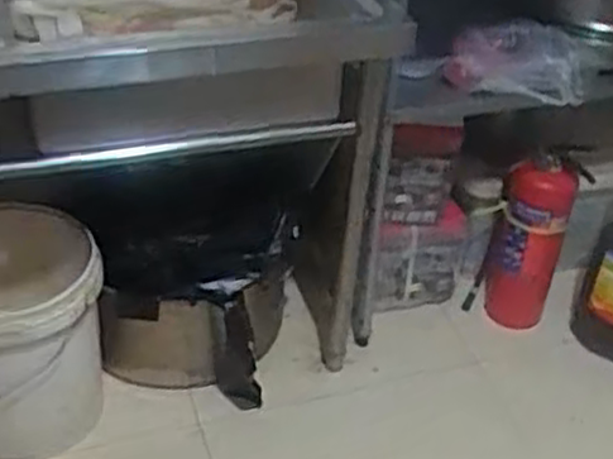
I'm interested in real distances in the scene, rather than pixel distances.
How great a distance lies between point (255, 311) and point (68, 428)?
1.456 feet

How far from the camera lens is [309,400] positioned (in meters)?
1.740

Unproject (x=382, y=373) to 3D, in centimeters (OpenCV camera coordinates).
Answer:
(14.9, 28.3, 177.7)

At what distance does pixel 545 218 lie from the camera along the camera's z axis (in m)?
1.764

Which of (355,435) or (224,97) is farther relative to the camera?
(355,435)

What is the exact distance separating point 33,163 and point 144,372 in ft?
1.660

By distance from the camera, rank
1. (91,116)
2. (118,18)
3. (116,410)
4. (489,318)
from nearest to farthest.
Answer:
(91,116), (118,18), (116,410), (489,318)

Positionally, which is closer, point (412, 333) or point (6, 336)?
point (6, 336)

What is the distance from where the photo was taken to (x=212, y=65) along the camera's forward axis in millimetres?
1291

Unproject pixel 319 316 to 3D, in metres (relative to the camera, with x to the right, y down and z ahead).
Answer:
(0.024, 0.162, 1.691)

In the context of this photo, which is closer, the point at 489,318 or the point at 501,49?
the point at 501,49

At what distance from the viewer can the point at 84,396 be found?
5.264ft

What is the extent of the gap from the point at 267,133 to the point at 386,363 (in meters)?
0.575

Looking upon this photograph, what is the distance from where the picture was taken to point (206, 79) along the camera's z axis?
130.5 centimetres

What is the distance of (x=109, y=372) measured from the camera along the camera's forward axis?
173.1 cm

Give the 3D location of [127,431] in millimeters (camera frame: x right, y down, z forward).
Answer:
(-327, 369, 1661)

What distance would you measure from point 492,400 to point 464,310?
22.1 centimetres

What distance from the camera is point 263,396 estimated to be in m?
1.736

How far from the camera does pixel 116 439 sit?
5.396 ft

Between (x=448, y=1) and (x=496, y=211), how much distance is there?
486mm

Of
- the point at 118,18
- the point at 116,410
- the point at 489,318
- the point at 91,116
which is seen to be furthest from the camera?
the point at 489,318

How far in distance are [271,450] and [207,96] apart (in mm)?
716

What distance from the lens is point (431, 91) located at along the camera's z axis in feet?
5.303
